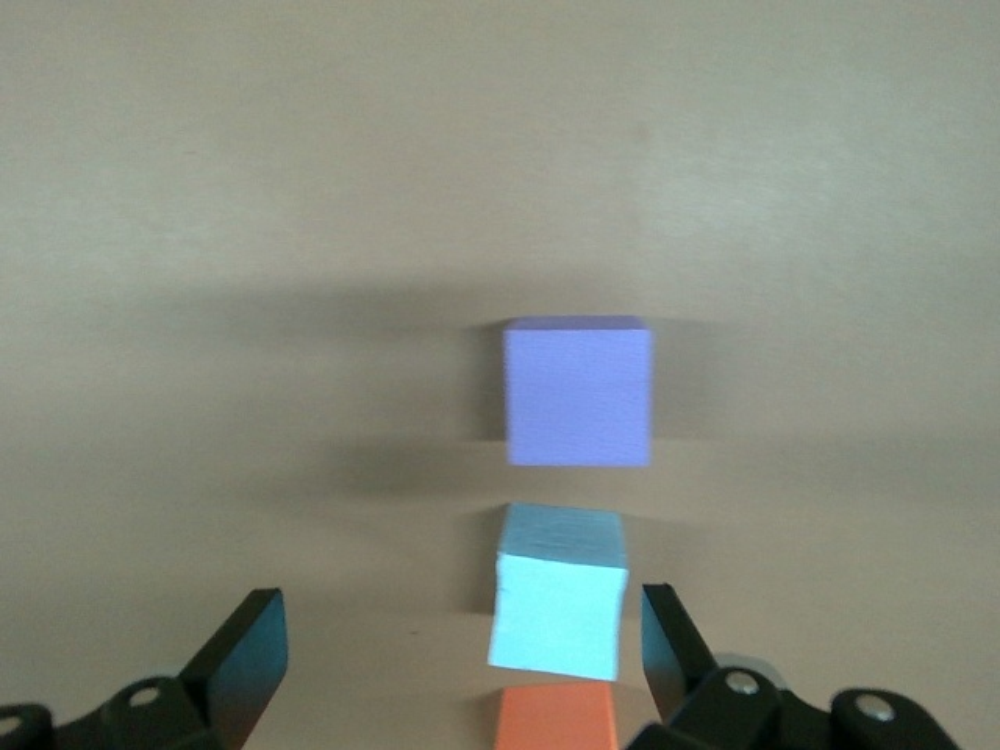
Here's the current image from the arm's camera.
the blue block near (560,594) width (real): 58 millimeters
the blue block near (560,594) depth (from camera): 278 millimeters
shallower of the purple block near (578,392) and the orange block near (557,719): The purple block
